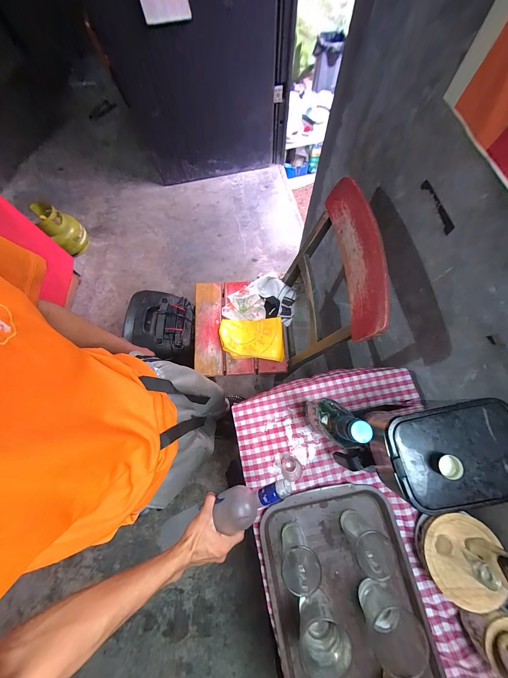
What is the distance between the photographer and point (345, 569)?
495 millimetres

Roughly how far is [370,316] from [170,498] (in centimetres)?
58.1

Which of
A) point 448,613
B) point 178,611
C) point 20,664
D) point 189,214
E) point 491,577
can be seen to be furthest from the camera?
point 189,214

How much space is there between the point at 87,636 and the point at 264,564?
1.142 feet

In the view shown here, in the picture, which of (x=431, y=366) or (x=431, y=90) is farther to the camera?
(x=431, y=366)

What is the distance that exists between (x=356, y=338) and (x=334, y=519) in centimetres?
42.0

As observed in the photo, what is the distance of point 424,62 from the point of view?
0.397 metres

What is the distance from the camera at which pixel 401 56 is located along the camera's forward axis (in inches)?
16.61

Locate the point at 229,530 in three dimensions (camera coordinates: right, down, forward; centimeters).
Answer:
(-4.6, 35.7, 42.5)

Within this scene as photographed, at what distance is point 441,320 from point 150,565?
717mm

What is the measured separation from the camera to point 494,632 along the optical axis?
404 millimetres

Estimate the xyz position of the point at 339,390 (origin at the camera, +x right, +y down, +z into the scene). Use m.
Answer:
(0.225, 0.136, 0.601)

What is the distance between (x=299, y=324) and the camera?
1402mm

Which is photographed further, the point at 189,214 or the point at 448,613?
the point at 189,214

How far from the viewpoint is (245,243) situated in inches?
59.55

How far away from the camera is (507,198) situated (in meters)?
0.329

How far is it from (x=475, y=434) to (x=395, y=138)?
605mm

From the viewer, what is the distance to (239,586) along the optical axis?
102.1 cm

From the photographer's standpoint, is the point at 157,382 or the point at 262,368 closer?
the point at 157,382

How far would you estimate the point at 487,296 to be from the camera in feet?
1.296

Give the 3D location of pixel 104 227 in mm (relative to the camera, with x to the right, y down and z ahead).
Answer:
(-1063, -794, 1617)

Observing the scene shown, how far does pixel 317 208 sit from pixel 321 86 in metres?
1.852

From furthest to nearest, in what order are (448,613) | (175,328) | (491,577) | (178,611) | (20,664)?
(178,611) > (175,328) > (448,613) > (491,577) > (20,664)
